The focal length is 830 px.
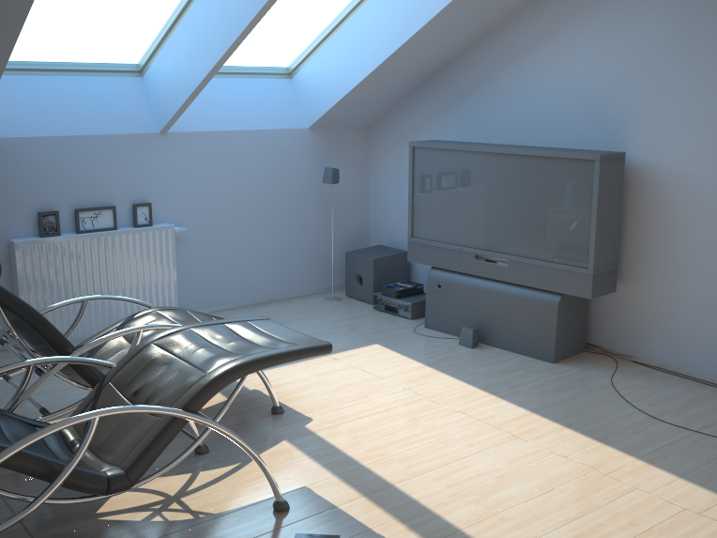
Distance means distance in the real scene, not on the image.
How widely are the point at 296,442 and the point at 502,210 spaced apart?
2406mm

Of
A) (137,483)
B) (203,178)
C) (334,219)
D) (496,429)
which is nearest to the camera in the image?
(137,483)

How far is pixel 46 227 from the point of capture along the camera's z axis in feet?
19.8

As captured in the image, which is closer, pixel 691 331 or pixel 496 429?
pixel 496 429

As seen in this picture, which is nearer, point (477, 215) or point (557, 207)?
point (557, 207)

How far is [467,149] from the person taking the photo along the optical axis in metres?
6.05

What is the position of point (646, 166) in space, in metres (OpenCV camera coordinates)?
(1.90, -0.68, 5.47)

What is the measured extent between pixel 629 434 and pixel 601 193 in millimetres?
1606

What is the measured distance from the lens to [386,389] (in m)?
5.23

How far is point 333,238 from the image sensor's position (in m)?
7.67

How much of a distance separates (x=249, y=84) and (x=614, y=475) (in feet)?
15.0

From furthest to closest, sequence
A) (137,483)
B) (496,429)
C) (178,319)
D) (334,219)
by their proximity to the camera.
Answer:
1. (334,219)
2. (178,319)
3. (496,429)
4. (137,483)

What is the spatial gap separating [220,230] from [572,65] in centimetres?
308

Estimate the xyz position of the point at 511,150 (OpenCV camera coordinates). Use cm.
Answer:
(107, -82, 576)

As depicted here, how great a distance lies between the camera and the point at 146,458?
3333 mm

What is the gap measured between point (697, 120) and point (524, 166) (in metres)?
1.15

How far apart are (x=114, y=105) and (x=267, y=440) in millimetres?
3159

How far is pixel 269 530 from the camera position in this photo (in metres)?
3.57

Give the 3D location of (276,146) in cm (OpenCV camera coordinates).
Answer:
(-70, -104, 713)

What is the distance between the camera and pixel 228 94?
6959 mm

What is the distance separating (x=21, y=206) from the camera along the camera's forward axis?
593 cm

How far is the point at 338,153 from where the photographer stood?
24.7ft

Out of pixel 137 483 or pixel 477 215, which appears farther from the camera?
pixel 477 215
